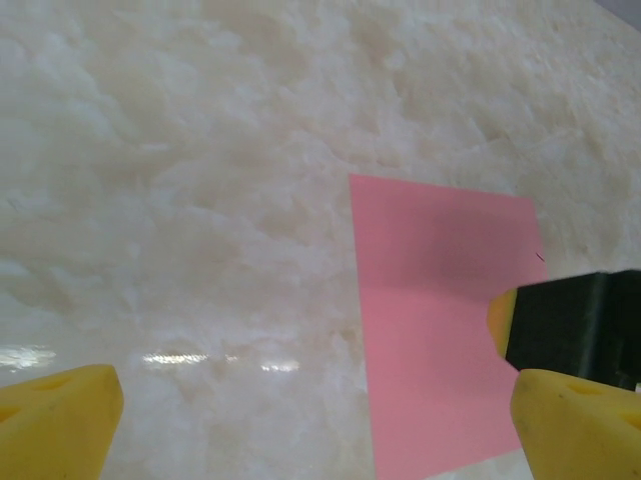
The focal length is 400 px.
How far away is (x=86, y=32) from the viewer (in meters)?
0.201

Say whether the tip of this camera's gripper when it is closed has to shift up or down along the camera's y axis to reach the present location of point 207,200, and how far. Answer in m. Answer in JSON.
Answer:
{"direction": "up", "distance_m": 0.057}

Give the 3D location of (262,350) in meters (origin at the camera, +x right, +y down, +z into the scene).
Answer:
(-0.027, 0.056, 0.206)

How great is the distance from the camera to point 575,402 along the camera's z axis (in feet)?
0.239

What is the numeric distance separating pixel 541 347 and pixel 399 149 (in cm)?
16.7

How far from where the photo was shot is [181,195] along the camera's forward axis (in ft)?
0.671

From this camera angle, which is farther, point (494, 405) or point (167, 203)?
point (494, 405)

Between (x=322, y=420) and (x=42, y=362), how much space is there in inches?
5.35

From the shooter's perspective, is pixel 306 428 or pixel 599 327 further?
pixel 306 428

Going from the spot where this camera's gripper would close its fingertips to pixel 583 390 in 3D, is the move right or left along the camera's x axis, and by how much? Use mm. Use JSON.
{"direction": "right", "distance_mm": 53}

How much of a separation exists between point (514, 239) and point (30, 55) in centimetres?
33.8

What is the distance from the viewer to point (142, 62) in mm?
210

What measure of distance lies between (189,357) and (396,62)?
0.255 m

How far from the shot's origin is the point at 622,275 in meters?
0.145

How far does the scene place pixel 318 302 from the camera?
0.745 feet

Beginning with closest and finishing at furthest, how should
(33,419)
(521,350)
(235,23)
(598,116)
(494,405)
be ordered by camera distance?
(33,419)
(521,350)
(235,23)
(494,405)
(598,116)

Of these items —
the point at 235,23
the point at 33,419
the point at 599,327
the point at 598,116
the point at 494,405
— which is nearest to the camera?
the point at 33,419

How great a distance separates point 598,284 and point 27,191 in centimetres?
24.2

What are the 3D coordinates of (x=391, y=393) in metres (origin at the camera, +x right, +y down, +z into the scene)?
(0.046, 0.090, 0.236)

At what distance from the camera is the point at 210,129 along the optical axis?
0.721ft

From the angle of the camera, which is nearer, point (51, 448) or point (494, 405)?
point (51, 448)

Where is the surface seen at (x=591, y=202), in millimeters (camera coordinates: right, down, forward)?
(275, -41, 386)

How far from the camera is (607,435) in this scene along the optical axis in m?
0.065

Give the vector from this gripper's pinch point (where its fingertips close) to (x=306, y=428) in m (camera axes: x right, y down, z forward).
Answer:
(-0.005, 0.064, 0.114)

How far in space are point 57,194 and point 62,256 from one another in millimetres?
29

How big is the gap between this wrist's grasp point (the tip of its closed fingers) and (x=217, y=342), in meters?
0.115

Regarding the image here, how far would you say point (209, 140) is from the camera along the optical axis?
21.8cm
